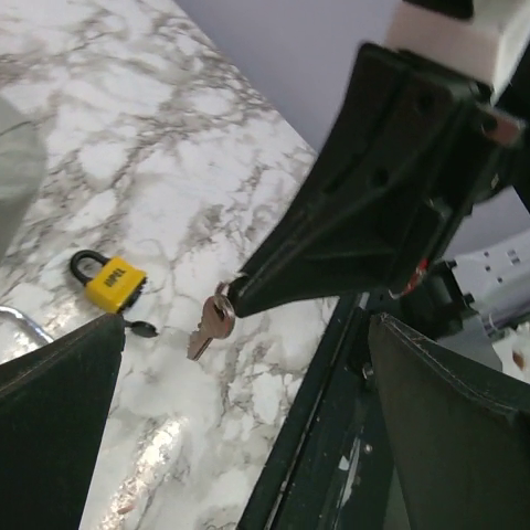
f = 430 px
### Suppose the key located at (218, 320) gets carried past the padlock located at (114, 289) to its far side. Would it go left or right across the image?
left

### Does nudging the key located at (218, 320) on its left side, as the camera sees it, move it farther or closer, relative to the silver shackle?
farther

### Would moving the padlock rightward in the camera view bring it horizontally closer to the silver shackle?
no

